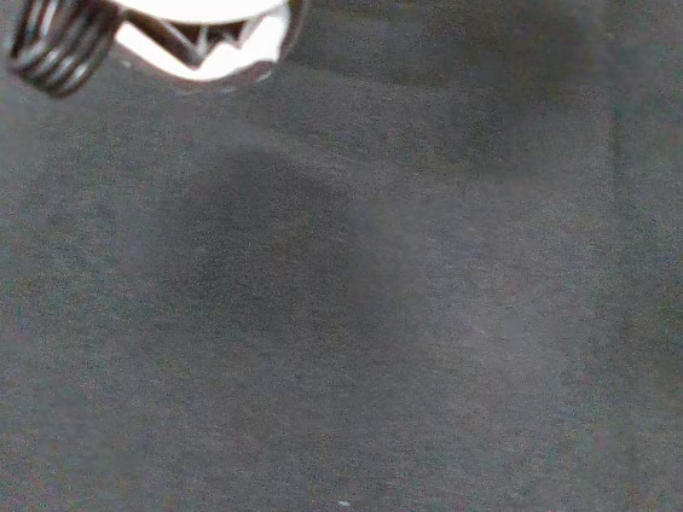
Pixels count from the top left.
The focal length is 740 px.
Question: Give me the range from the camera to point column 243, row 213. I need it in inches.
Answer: 5.1

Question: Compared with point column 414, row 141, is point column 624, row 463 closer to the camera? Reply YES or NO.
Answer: YES

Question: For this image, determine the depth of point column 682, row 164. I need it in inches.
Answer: 5.7

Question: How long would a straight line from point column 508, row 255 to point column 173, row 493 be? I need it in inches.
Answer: 2.7

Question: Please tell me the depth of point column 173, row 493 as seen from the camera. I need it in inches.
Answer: 4.2

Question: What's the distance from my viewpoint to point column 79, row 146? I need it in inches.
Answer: 5.2

